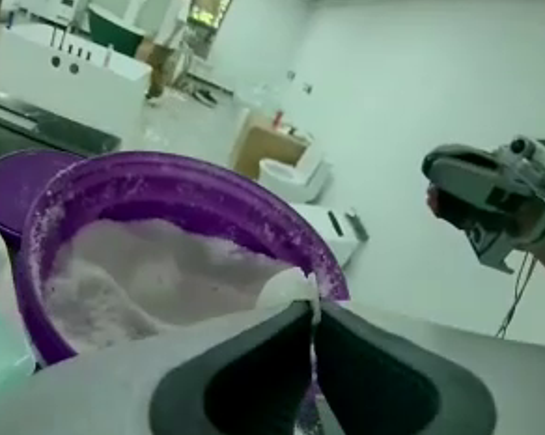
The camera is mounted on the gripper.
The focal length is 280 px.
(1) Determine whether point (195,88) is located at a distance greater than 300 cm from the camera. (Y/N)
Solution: Y
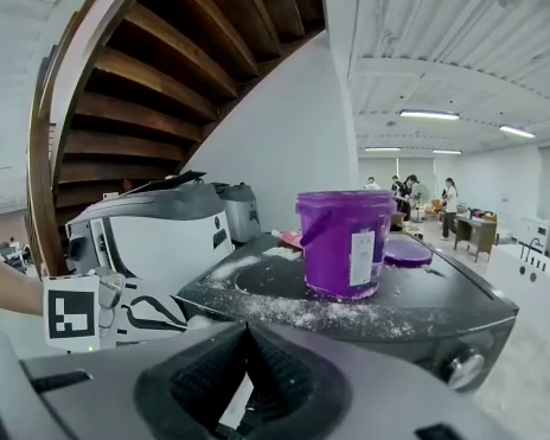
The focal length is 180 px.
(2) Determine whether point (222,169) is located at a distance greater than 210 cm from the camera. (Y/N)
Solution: N
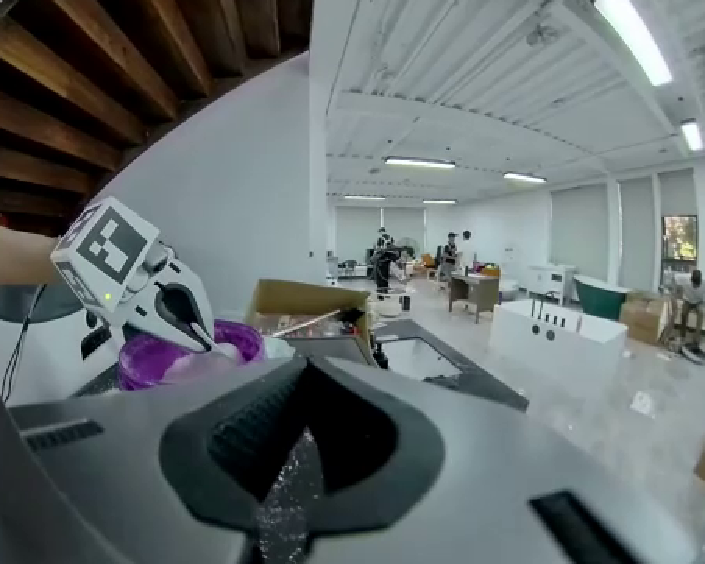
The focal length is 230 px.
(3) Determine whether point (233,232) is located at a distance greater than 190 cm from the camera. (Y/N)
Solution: N
